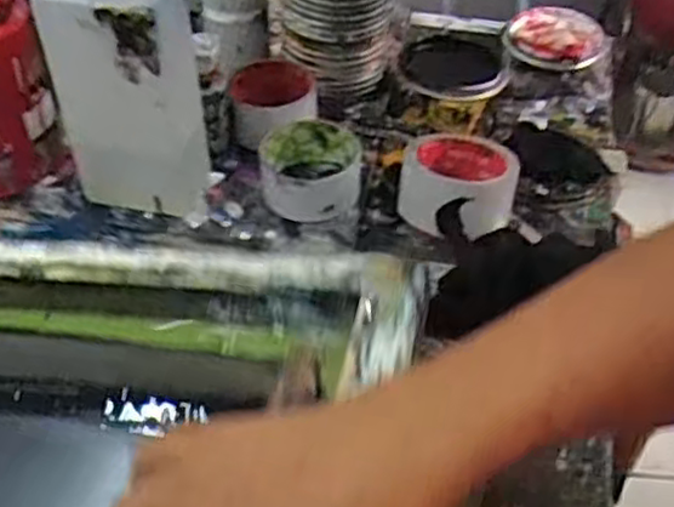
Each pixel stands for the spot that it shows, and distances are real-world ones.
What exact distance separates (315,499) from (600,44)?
73.4 centimetres

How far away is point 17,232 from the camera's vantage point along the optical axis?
0.697m

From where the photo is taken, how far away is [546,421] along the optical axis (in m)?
0.333

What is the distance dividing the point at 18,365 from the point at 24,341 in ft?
0.066

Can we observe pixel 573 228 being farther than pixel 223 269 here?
Yes

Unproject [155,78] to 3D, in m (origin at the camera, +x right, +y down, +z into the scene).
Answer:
(-0.129, -0.124, 0.588)

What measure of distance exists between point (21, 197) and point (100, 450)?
12.22 inches

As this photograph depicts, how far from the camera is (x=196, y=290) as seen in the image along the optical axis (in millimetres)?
525

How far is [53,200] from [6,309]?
16.2 cm

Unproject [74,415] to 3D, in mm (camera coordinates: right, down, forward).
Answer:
(-159, 98, 507)

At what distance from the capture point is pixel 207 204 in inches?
27.85

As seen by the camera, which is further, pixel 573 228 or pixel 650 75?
pixel 650 75

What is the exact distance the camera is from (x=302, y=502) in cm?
29.9

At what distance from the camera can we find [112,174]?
2.215 ft

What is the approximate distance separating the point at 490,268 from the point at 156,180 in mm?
274

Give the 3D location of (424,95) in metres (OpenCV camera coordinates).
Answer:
(0.080, -0.144, 0.757)

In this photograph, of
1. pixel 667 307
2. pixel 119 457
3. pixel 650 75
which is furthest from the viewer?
pixel 650 75

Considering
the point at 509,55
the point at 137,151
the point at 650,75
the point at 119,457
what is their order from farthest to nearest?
the point at 650,75, the point at 509,55, the point at 137,151, the point at 119,457

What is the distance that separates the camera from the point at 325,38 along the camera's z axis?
2.455ft

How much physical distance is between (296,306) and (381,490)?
0.733 ft

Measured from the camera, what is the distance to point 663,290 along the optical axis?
0.389 metres

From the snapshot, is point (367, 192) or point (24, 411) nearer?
point (24, 411)

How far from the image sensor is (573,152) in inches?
30.37
